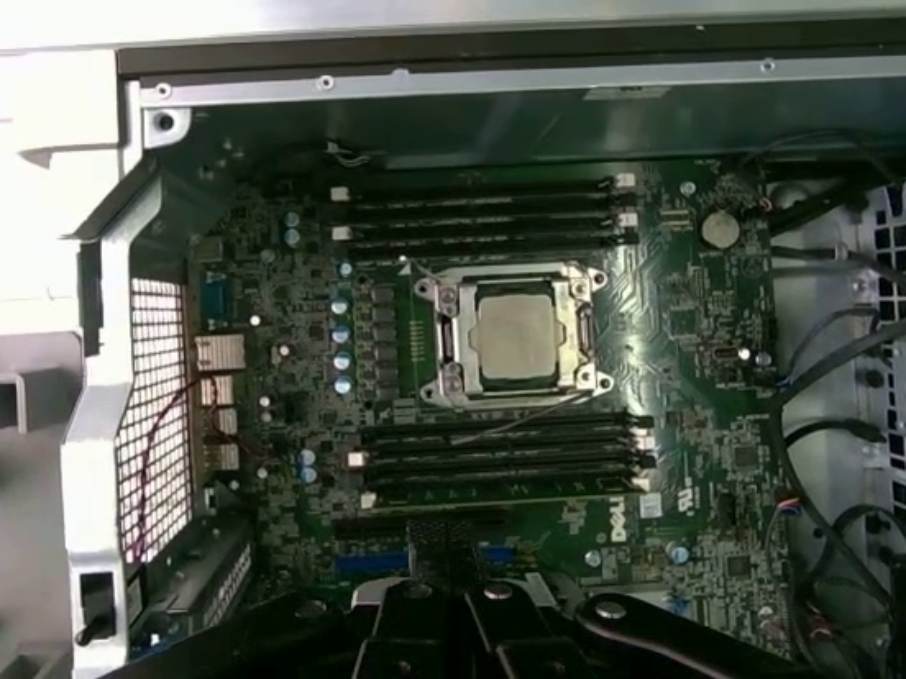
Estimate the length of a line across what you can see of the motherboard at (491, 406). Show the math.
Physical size ≈ 29.7 cm
Edges: (198, 408), (764, 405)
Size in pixels = √((764 - 198)² + (408 - 405)²) = 566 px
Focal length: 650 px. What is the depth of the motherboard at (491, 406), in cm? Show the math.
Depth = focal length × physical size / size in pixels = 650 × 29.7 / 566 = 34.1 cm
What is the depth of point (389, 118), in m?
0.238
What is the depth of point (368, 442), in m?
0.336
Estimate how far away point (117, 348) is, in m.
0.209
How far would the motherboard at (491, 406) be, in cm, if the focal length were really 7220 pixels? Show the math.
Depth = focal length × physical size / size in pixels = 7220 × 29.7 / 566 = 378.9 cm
